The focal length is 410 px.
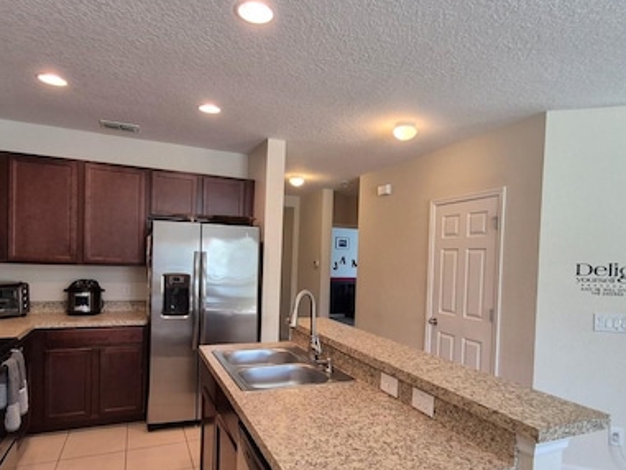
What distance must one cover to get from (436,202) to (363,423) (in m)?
2.93

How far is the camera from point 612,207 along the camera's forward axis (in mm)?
2708

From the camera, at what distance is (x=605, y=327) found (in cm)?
267

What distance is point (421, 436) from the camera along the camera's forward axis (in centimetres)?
128

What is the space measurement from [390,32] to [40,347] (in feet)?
10.8

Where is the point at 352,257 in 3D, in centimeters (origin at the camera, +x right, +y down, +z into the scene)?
(86, 50, 864)

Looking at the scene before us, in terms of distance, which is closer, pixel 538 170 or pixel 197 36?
pixel 197 36

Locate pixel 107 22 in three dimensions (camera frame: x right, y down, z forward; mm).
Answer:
(-943, -975, 2024)

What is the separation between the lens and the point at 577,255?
2766 mm

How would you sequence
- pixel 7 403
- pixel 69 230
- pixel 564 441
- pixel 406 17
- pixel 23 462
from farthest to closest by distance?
1. pixel 69 230
2. pixel 23 462
3. pixel 7 403
4. pixel 406 17
5. pixel 564 441

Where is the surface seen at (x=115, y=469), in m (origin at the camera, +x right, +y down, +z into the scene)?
(-1.32, 1.59, 2.73)

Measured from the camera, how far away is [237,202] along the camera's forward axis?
4154 mm

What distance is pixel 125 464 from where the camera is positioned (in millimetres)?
2802

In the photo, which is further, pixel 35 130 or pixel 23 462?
pixel 35 130

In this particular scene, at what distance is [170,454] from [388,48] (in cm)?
304

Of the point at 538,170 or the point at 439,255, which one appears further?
the point at 439,255

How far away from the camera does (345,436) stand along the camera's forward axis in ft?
4.15

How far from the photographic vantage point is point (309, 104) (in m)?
2.97

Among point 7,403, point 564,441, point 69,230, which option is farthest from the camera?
point 69,230

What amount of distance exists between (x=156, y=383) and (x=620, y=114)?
13.0ft

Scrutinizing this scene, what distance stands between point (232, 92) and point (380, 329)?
10.1 feet

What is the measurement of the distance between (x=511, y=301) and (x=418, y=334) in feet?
4.00

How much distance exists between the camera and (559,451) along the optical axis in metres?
1.09
